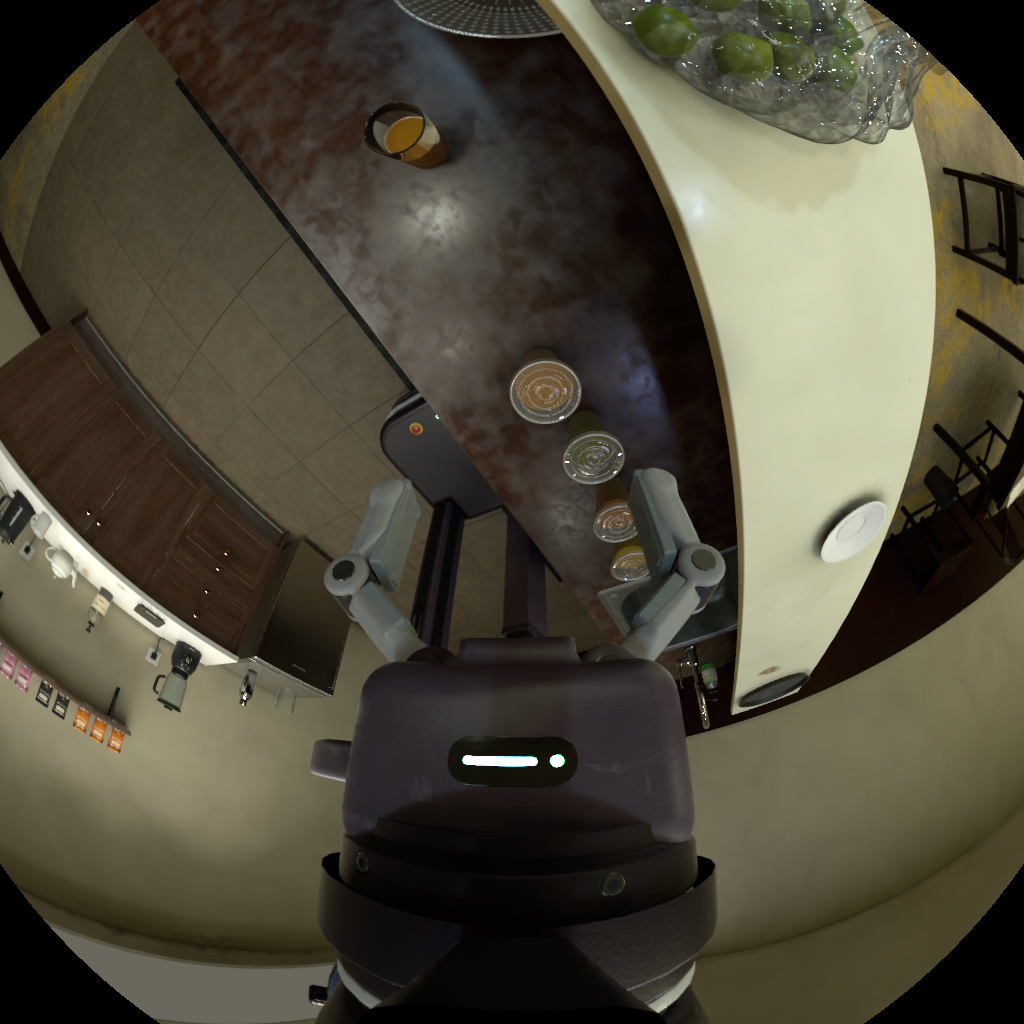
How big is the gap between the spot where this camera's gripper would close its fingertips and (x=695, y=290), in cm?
29.3

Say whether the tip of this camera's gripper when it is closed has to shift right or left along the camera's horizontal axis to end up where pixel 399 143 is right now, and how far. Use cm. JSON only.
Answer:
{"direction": "left", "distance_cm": 12.5}

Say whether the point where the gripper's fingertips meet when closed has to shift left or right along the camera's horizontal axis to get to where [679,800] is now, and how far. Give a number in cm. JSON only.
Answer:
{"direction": "right", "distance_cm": 2.1}

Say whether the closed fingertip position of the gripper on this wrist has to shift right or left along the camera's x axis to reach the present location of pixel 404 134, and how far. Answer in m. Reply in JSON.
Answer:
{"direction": "left", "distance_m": 0.119}

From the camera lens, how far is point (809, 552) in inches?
19.54

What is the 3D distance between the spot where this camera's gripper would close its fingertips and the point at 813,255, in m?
0.359

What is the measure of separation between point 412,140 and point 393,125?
32mm

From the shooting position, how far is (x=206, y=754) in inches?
52.52

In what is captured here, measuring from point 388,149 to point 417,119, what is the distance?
0.048m

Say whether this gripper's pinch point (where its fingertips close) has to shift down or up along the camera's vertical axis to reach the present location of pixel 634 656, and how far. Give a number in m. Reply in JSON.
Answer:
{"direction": "down", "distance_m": 0.036}

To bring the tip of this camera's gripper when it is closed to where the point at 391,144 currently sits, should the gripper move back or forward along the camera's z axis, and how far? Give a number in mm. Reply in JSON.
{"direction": "forward", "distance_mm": 131}

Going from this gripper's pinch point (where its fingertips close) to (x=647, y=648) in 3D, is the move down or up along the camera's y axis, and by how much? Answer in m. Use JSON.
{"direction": "down", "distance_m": 0.037}

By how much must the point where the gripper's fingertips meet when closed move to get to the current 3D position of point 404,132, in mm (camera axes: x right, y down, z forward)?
(-119, -401, 122)

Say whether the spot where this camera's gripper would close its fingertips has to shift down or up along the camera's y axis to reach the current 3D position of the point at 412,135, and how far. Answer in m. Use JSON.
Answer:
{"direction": "up", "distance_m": 0.397}

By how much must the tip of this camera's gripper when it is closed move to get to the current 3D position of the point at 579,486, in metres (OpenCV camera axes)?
(0.132, -0.044, 0.622)

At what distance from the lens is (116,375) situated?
1.117 meters

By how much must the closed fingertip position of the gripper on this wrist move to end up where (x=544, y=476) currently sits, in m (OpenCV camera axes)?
(0.060, -0.062, 0.605)

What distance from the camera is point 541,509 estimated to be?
789 mm

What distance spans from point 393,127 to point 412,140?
0.030 m

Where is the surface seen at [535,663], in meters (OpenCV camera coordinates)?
(0.004, 0.026, 0.061)
